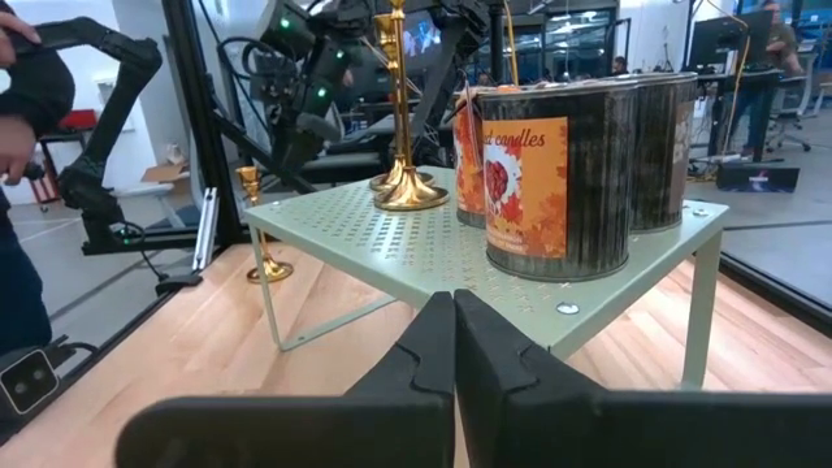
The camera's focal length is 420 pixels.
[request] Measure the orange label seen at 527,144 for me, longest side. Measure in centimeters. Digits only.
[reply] 6
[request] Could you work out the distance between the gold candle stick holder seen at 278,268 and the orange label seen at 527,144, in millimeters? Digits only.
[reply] 533
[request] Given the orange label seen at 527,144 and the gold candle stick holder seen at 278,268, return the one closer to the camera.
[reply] orange label
